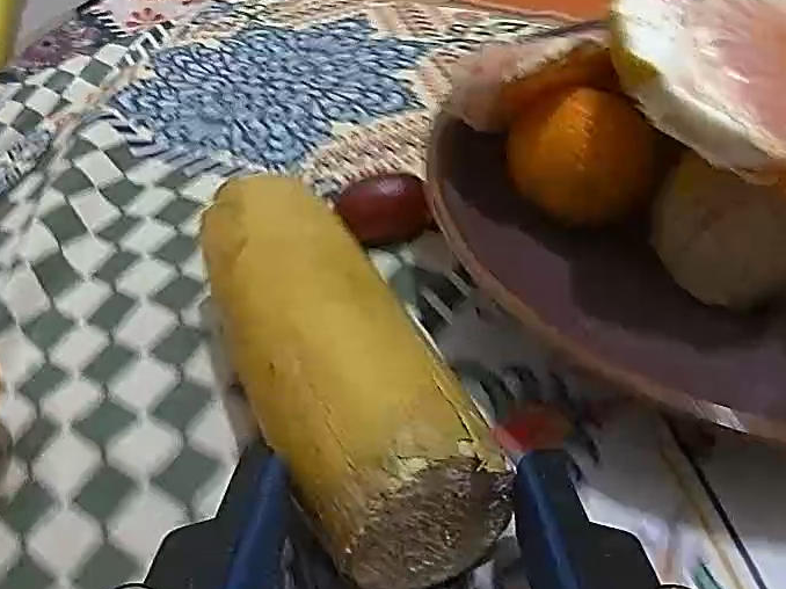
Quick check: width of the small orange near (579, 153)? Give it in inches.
1.5 in.
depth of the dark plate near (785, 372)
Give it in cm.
13.5 cm.
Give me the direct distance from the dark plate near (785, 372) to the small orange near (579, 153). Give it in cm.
6.8 cm.
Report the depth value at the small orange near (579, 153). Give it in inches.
6.3 in.
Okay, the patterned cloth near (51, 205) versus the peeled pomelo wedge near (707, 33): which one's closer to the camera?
The peeled pomelo wedge.
